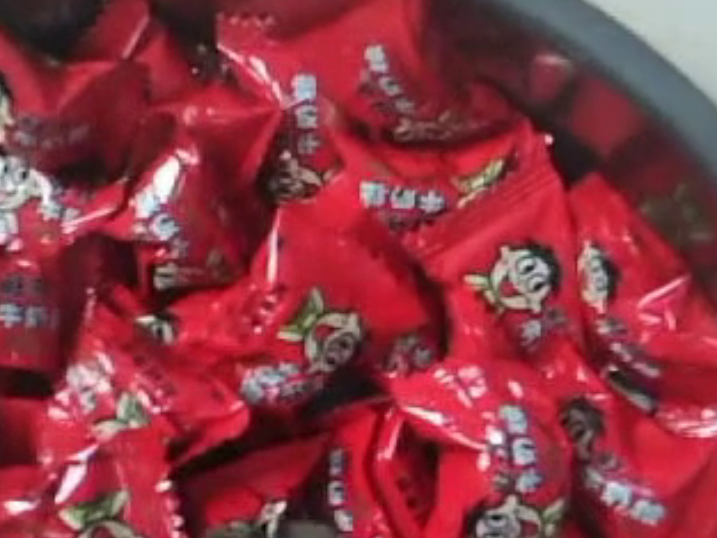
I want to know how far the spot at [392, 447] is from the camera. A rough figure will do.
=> 0.19 meters
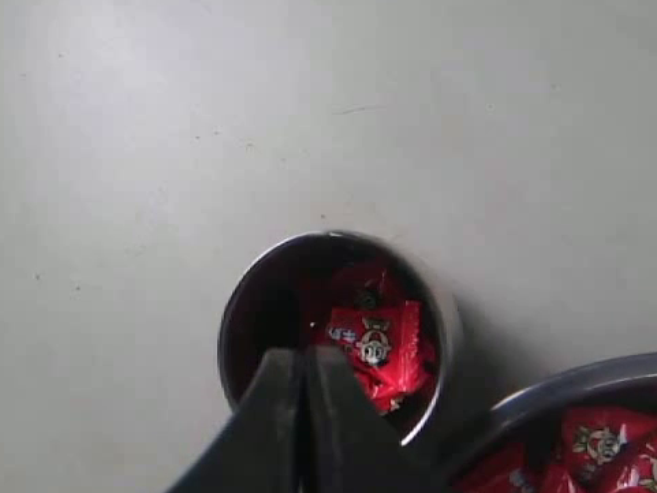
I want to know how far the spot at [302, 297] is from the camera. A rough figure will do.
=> 0.24 meters
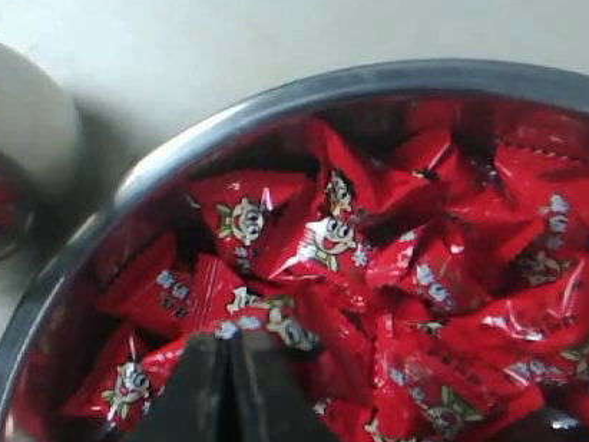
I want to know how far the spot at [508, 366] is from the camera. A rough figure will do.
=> 0.17 meters
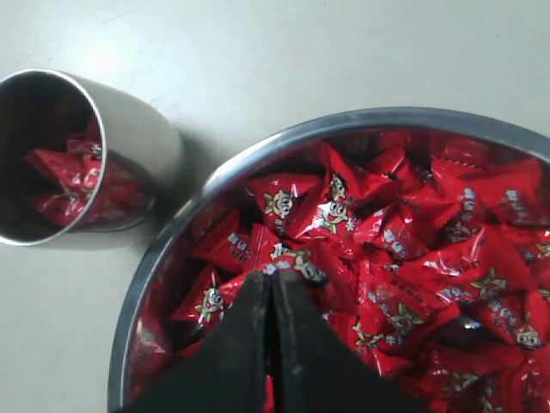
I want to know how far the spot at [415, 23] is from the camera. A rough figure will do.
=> 0.20 meters
